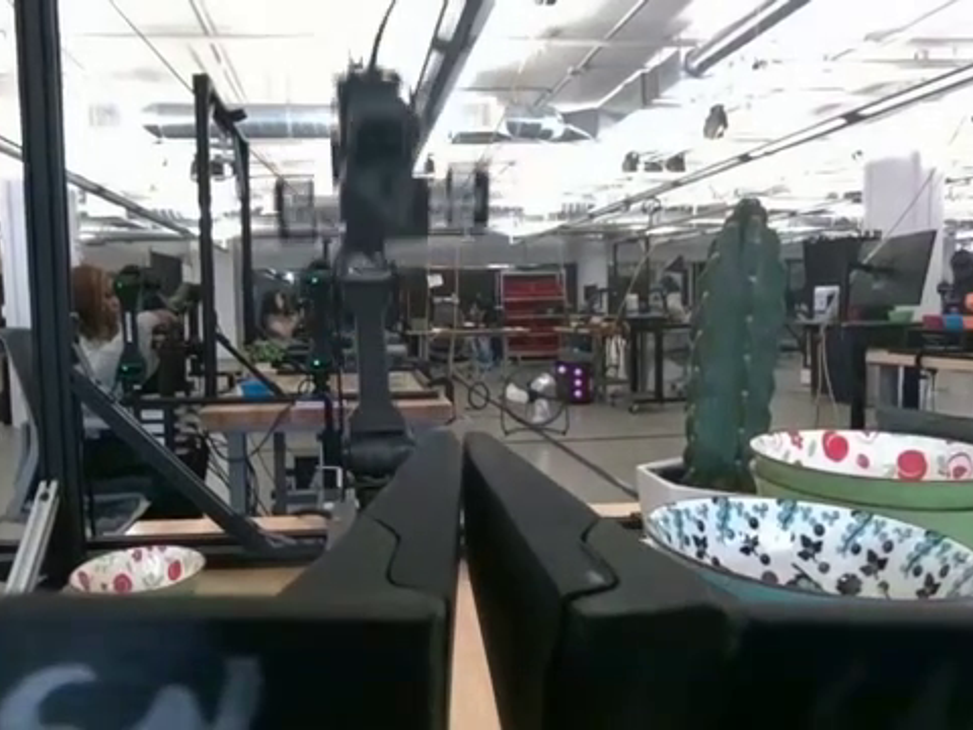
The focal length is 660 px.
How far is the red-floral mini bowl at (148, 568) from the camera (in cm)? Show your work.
Physical size ≈ 12.9 cm
Edge pixels: (76, 569), (201, 569)
Size in pixels = 201 − 76 = 125 px
Depth = focal length × physical size / size in pixels = 660 × 12.9 / 125 = 68.1 cm
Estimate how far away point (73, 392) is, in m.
0.847
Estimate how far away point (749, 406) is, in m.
0.559
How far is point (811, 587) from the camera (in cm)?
32.7
